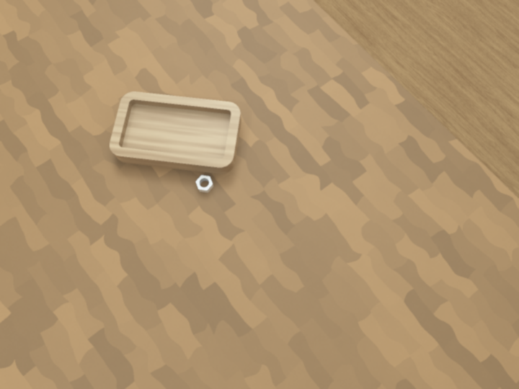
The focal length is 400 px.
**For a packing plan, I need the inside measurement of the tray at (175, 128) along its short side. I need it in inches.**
~1.9 inches

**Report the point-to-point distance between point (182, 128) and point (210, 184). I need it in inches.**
~2.4 inches

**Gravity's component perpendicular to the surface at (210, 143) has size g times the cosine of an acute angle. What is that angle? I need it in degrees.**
~0°

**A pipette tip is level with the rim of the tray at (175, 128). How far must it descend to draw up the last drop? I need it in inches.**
~0.3 inches

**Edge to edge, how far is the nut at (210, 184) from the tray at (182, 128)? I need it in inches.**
~0.2 inches

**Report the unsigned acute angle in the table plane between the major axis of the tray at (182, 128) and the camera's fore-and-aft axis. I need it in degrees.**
~81°

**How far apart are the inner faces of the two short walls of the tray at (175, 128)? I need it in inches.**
~3.7 inches

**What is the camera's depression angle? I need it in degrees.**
~73°

